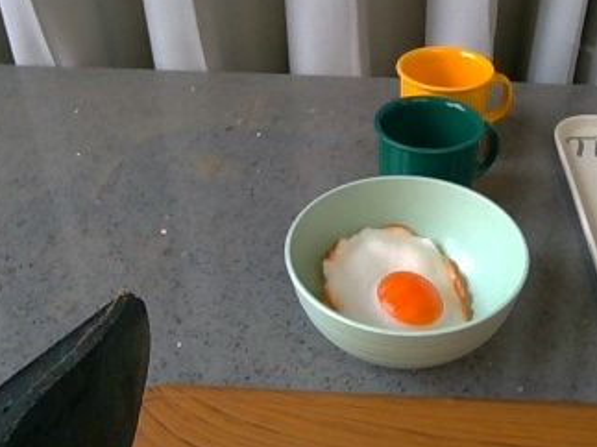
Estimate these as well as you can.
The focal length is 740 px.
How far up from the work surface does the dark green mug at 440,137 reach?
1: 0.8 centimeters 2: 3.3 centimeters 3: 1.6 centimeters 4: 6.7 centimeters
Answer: 4
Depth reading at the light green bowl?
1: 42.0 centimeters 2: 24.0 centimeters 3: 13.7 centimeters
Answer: 1
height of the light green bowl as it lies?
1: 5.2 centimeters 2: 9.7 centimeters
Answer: 1
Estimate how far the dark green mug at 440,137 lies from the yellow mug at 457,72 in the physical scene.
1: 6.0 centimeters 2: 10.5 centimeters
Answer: 2
